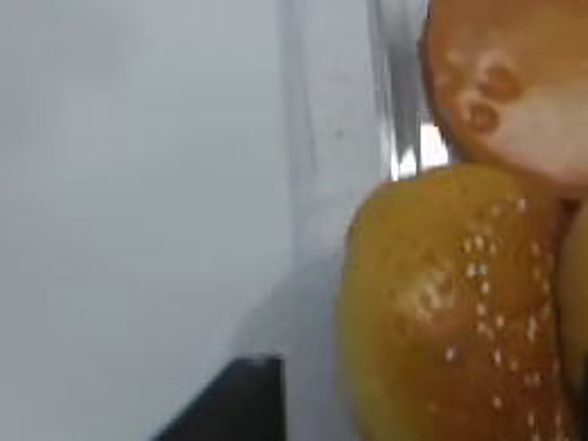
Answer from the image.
What is the depth value of the seeded bun near (x=460, y=342)?
Answer:
0.25 meters
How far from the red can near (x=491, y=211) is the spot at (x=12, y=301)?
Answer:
can't see any red can
